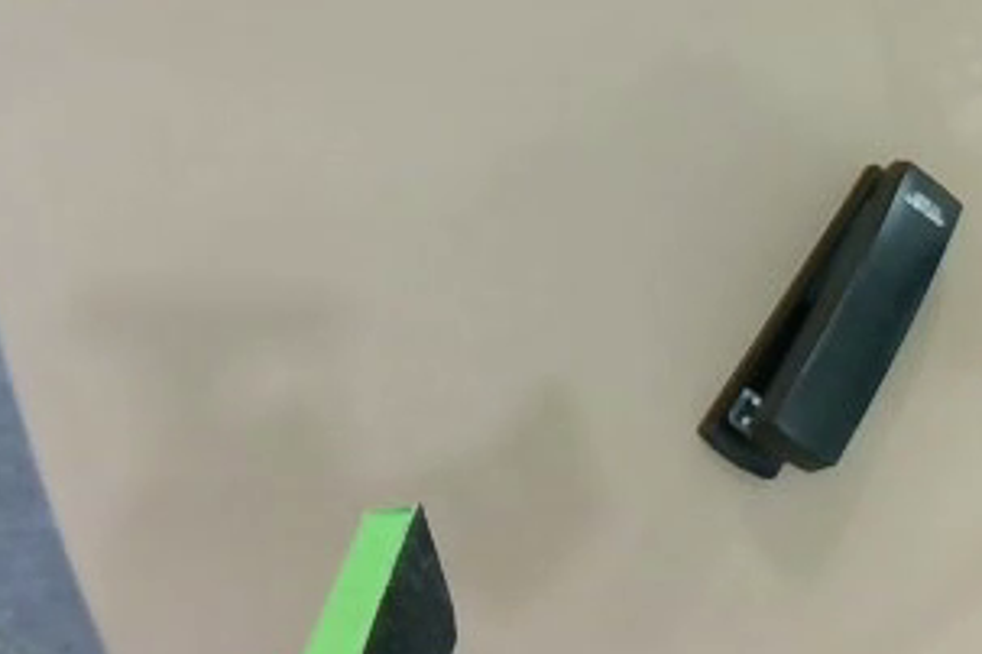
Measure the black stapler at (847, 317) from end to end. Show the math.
Physical size ≈ 12.0 cm
Edges: (750, 470), (935, 181)
Size in the image = √((935 − 750)² + (470 − 181)²) = 343 px
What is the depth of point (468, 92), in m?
0.403
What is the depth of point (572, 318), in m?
0.401
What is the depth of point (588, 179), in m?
0.410
